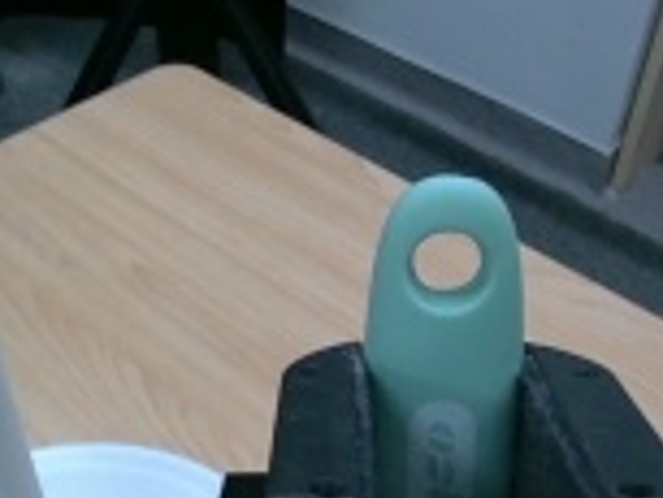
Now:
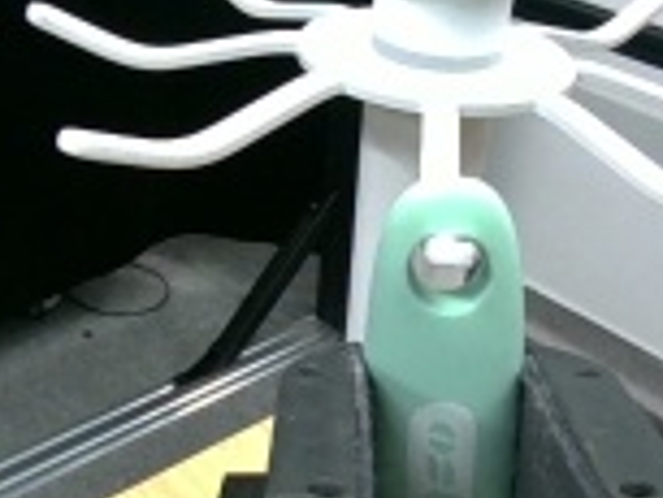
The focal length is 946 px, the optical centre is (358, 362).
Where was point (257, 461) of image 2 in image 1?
[27, 164]
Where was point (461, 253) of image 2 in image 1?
moved
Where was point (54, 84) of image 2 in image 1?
out of view
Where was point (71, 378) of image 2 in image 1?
out of view
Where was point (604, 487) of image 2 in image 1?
on the gripper
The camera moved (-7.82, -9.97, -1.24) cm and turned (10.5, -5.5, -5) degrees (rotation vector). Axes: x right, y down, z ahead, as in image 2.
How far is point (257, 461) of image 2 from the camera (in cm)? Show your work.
Same point in image 1: (27, 164)
Lens distortion: small
With the camera's turn undone = (27, 164) rotated by (-10.5, 5.5, 5) degrees = (142, 320)
Shift in y = 320 - 461 = -141 px
Pixels from centre = 320 - 362 = -42 px
Depth = (focal length · move down - pixels from centre · move ahead) / shift = (946 · (-9.97) - (-42) · (-1.24)) / (-141) = (-9431.62 - 52.08) / (-141) = -9483.7 / (-141) = 67.3 cm
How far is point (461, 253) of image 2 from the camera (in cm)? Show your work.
Same point in image 1: it moved, so can't triangulate
Estimated depth ≈ 9.2 cm
